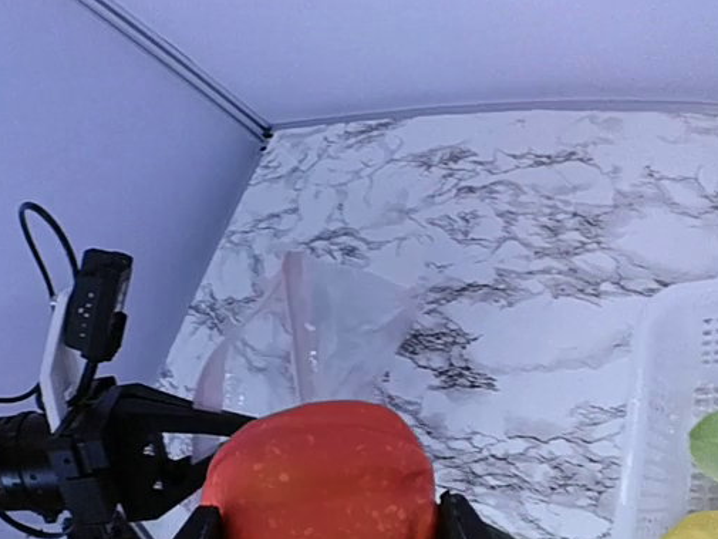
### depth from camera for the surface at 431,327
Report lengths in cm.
50.3 centimeters or so.

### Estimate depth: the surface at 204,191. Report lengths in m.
Looks like 0.868 meters.

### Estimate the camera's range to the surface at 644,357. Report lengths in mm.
271 millimeters or so.

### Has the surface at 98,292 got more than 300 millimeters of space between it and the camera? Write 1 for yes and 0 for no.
0

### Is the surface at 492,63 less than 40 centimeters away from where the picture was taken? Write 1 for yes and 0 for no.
0

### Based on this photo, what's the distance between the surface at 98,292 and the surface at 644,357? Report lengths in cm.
About 31.3 centimeters, straight-line.

